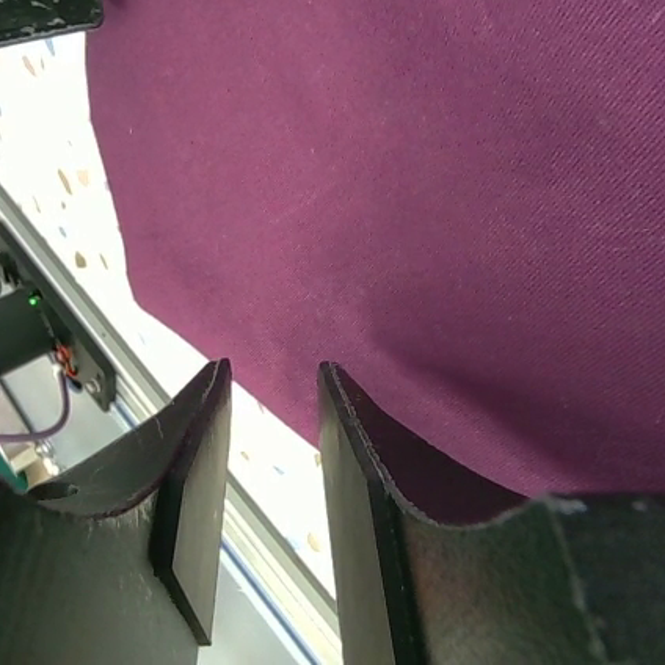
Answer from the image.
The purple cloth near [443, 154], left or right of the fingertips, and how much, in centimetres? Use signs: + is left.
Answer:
-3.3
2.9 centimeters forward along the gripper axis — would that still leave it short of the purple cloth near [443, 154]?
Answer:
no
